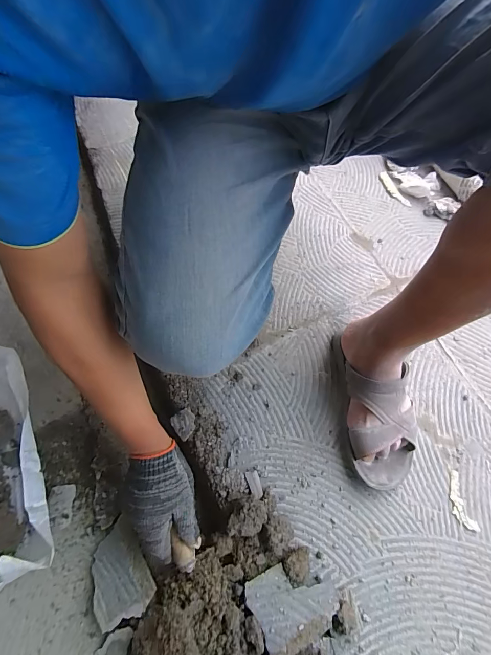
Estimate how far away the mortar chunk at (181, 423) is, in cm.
53.7
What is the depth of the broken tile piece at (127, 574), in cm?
43.8
